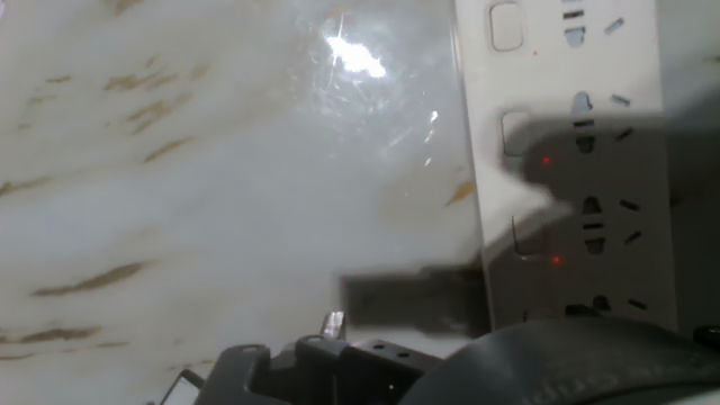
Question: distance from the spot at (x=503, y=181) to the spot at (x=216, y=32)? [mm] No need to be exact. Number only.
Answer: 149

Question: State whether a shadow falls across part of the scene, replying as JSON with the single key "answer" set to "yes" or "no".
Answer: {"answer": "yes"}

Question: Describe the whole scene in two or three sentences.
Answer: A white power strip with switches and sockets lies on a pale, marble-patterned surface with brownish streaks. Dark gripper parts show along the bottom edge, and a shadow falls across the strip and the surface. A bright glare reflects off the surface near the top.

Question: What is the distance between the camera and the spot at (x=216, y=32)? [mm] No need to be exact. Number only.
Answer: 240

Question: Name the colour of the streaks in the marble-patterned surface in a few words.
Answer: Brown to tan

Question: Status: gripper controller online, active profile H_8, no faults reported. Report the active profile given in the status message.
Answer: H_8

Question: Find the distance between the power strip near (x=585, y=169) and the camera. [mm] No need to be exact. Number only.
Answer: 206

